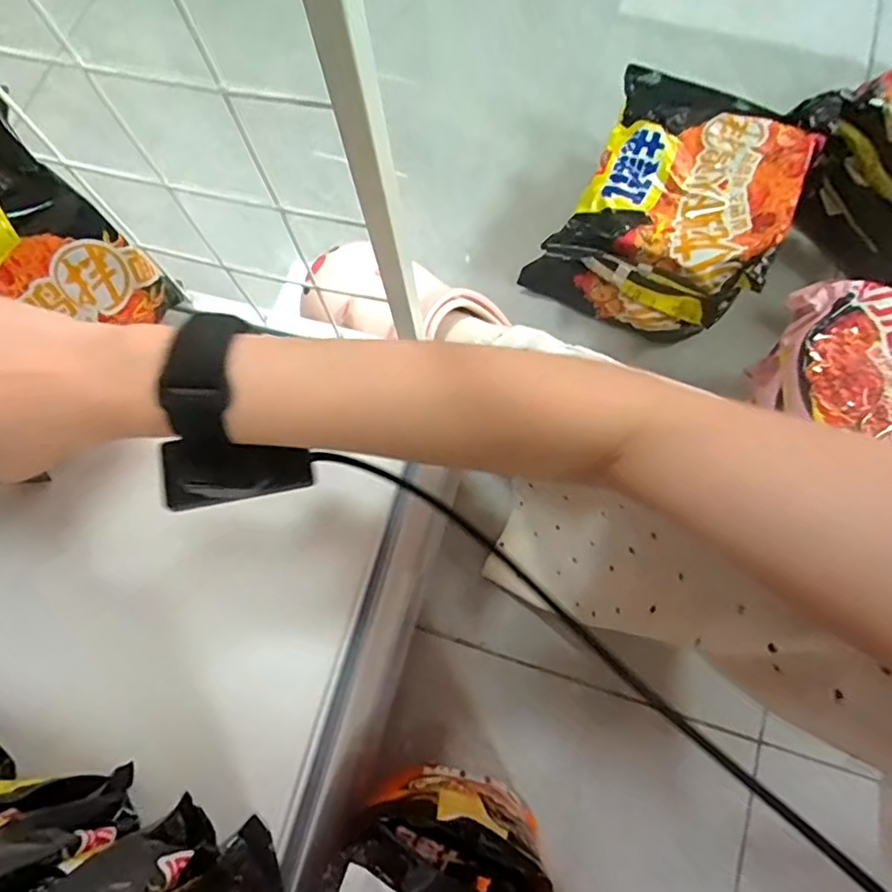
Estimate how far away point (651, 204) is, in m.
0.411
